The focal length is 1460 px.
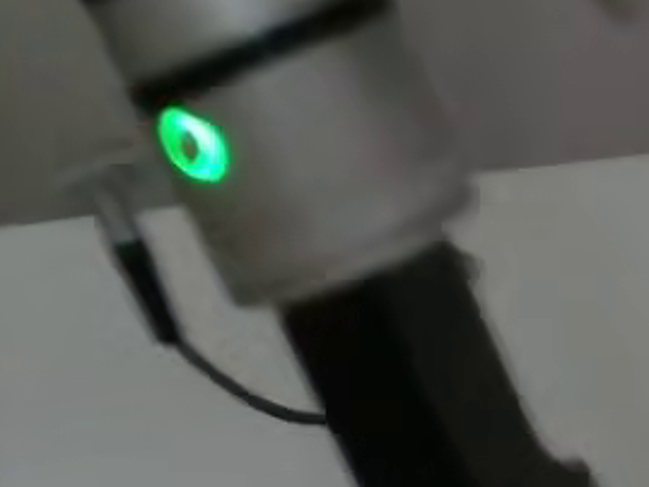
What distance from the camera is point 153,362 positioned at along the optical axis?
0.625m

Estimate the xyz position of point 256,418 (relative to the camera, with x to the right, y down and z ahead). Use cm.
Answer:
(-2.7, 7.1, 58.9)

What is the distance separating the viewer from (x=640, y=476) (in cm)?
54.5

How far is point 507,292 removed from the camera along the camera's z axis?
0.658 metres

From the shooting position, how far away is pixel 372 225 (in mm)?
290

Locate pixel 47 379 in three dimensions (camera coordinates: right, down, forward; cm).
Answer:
(-11.6, 5.7, 61.9)

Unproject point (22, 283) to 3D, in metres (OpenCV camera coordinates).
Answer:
(-0.138, 0.019, 0.683)

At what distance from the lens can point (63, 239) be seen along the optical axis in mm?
717

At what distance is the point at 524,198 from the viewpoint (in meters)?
0.732

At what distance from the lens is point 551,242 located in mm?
694

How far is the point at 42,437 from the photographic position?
585 mm

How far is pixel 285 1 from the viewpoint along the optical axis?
0.281 m
